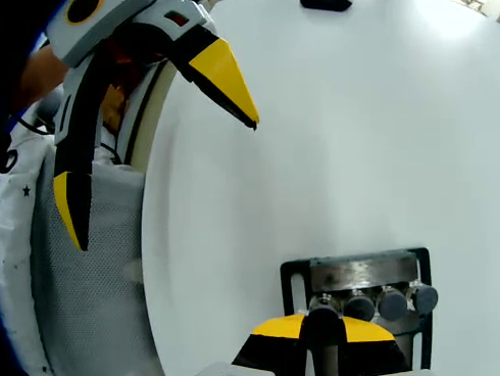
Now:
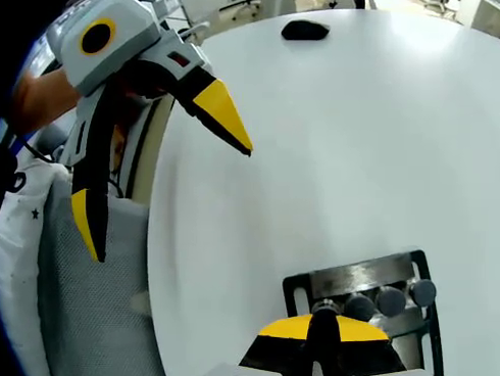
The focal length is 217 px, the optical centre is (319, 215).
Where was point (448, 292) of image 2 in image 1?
[446, 293]
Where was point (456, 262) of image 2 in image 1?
[458, 264]
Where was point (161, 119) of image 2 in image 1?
[166, 81]
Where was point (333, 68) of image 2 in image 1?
[351, 43]
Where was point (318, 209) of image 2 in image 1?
[324, 194]
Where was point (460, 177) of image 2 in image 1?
[473, 176]
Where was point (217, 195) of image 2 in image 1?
[217, 169]
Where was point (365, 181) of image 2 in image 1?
[376, 168]
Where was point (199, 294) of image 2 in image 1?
[193, 273]
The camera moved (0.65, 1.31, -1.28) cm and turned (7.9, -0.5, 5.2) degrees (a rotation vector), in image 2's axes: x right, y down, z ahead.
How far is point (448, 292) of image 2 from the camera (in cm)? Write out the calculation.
Match in image 1: (446, 293)
Lens distortion: too large to triangulate
Estimated depth ≈ 18.2 cm
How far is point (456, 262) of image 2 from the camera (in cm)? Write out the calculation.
Match in image 1: (458, 264)
Lens distortion: too large to triangulate
Estimated depth ≈ 19.1 cm
